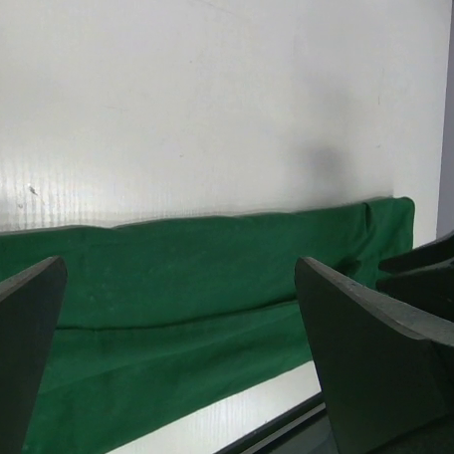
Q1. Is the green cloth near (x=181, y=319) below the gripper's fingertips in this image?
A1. yes

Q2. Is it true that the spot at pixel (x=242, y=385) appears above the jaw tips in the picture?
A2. no

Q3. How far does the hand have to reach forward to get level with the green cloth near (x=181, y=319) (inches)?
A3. 3.0

